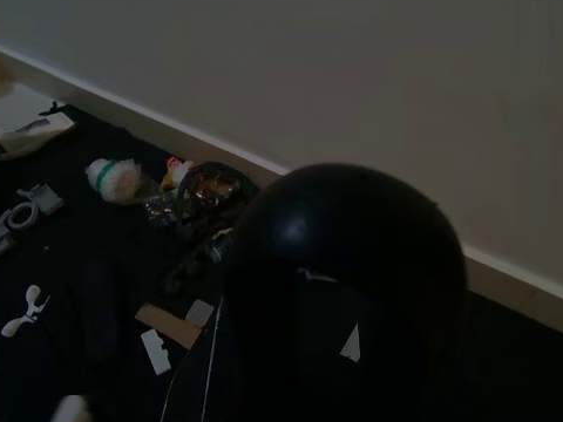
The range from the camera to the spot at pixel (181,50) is 681 millimetres.
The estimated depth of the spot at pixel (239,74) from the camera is 651 millimetres.
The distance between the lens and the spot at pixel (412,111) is 547 millimetres.
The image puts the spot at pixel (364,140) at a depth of 615 millimetres.
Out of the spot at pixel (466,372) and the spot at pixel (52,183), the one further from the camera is the spot at pixel (52,183).
